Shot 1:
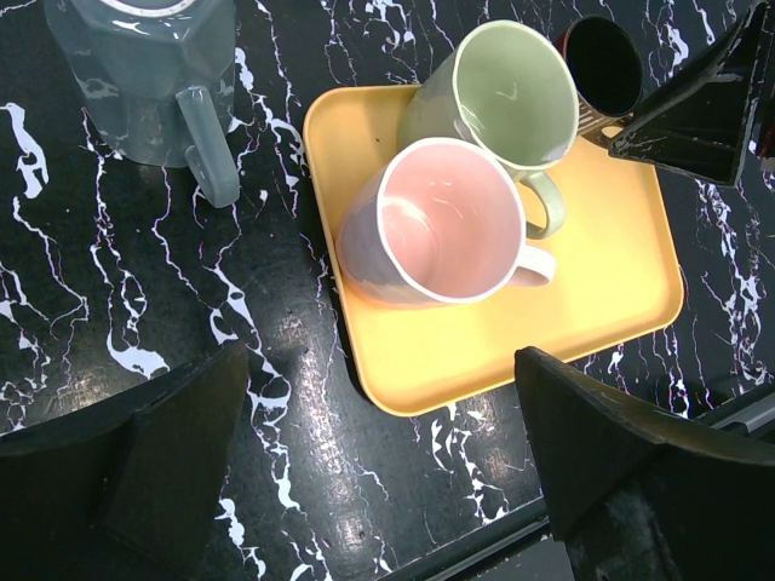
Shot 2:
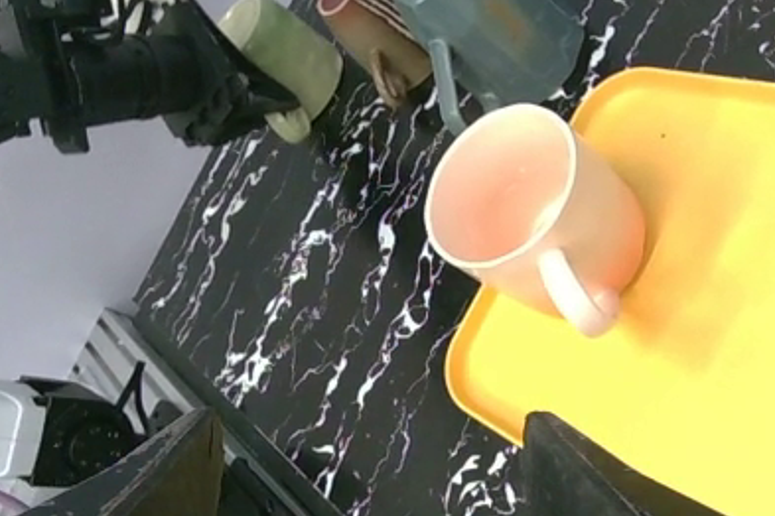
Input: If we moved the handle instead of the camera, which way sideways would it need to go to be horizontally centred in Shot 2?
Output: left
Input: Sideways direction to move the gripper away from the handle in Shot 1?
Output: right
